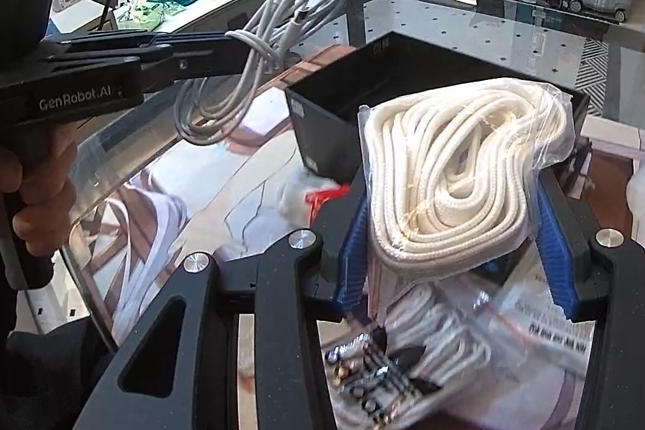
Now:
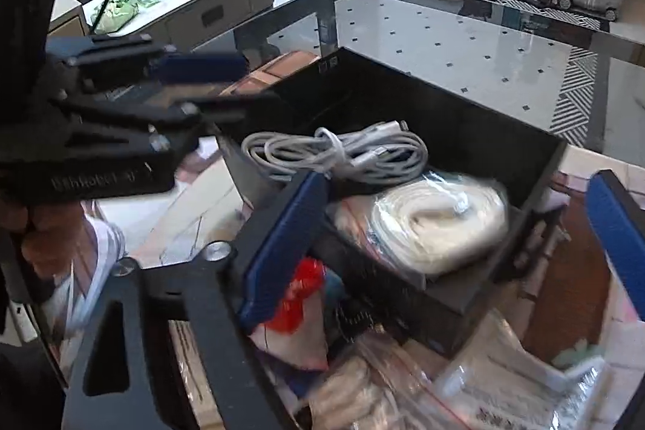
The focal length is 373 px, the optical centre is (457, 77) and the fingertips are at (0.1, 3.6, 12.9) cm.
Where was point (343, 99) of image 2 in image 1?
[379, 85]
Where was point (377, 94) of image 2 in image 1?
[409, 81]
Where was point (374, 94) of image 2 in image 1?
[407, 81]
